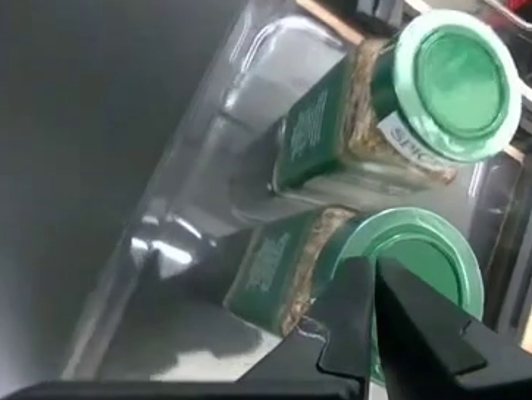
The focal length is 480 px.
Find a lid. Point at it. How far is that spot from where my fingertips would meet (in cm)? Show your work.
Where the fingertips would meet: pixel (382, 282), depth ≈ 10.9 cm
Lid: pixel (457, 88), depth ≈ 13.4 cm
Forward = object depth − fingertip depth = 13.4 − 10.9 = 2.5 cm
Right of the fingertips ≈ 2.4 cm
Down from the fingertips ≈ -5.0 cm
Straight-line distance = √(forward² + right² + down²) = √(2.5² + 2.4² + (-5.0)²) = 6.1 cm
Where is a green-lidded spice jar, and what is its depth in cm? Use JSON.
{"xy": [378, 238], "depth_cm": 12.0}
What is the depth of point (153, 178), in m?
0.204
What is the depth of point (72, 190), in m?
0.192
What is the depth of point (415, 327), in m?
0.073
